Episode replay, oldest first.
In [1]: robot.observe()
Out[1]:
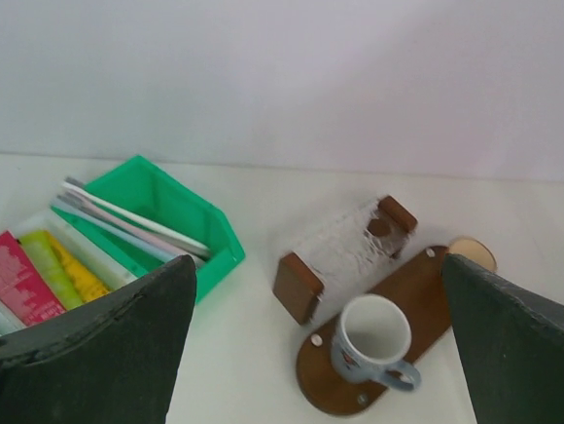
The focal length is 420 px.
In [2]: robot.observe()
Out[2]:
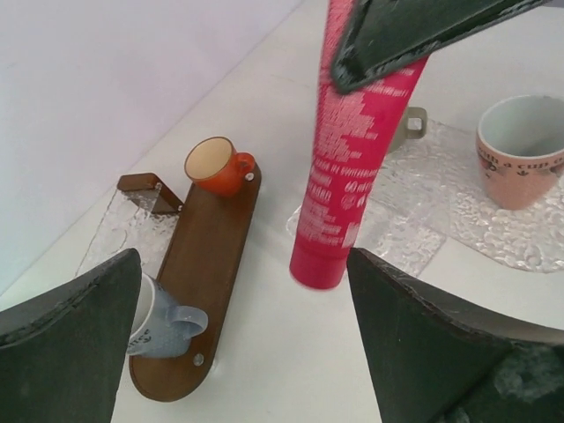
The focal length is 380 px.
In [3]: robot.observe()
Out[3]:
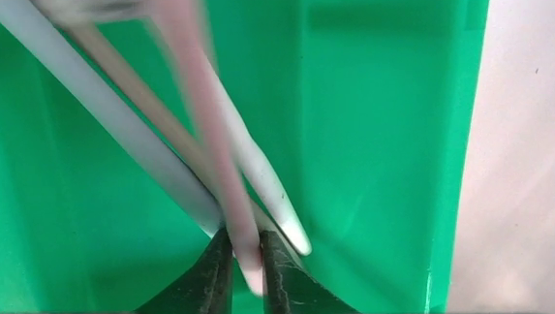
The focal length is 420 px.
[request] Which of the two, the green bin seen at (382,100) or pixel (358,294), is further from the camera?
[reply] pixel (358,294)
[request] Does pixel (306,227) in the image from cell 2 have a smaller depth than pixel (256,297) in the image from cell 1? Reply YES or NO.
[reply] YES
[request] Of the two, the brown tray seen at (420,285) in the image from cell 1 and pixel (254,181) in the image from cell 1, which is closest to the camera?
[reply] the brown tray seen at (420,285) in the image from cell 1
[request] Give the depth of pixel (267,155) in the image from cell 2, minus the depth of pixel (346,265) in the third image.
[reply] 0.357 meters
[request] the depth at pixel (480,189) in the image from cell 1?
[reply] 0.717 meters
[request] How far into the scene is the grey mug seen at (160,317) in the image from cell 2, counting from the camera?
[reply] 0.315 meters
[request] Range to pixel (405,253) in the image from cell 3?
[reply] 0.135 meters
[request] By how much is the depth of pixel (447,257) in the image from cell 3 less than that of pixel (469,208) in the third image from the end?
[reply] 0.554 meters
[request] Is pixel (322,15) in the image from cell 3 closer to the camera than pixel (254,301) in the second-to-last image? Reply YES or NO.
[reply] YES
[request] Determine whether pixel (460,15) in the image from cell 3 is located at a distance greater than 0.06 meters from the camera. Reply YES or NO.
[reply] YES
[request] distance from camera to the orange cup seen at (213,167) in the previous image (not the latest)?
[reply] 0.440 meters
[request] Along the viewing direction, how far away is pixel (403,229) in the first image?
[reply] 0.540 meters
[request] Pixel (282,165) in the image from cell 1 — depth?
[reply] 0.672 meters
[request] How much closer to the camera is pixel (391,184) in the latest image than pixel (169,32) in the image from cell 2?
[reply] 0.429 meters
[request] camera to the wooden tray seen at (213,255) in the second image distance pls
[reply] 0.433 meters
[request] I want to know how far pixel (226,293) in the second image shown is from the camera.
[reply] 0.399 meters
